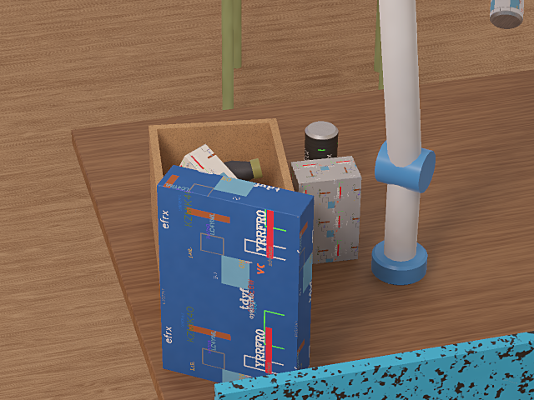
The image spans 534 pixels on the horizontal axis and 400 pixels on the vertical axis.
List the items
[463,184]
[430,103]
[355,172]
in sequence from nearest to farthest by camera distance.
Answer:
1. [355,172]
2. [463,184]
3. [430,103]

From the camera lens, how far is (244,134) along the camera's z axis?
2704mm

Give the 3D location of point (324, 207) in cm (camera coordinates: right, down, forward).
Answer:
(8.7, 1.2, 261.9)

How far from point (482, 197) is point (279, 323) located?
0.628 metres

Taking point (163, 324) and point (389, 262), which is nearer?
point (163, 324)

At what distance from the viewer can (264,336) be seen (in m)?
2.356

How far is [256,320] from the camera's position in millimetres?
2346

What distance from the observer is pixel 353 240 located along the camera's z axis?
8.741 feet

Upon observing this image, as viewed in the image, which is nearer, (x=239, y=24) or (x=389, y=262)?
(x=389, y=262)

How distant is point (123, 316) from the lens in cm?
369.8

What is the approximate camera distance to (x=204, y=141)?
270.2cm

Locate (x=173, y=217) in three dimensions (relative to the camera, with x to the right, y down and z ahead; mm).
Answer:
(-125, 23, 2305)

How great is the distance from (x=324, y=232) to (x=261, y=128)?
0.644ft

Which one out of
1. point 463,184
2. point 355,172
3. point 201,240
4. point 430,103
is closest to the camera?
point 201,240

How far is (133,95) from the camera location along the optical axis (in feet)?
14.699

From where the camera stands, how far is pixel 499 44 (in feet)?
15.509

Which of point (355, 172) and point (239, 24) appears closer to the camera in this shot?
point (355, 172)

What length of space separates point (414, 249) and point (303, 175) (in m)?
0.204

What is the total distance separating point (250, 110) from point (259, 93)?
1436mm

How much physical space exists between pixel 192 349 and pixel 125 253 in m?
0.324

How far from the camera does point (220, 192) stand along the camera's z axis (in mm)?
2271

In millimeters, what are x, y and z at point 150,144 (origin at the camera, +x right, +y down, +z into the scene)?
(-179, -85, 2652)

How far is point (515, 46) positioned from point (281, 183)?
2268mm
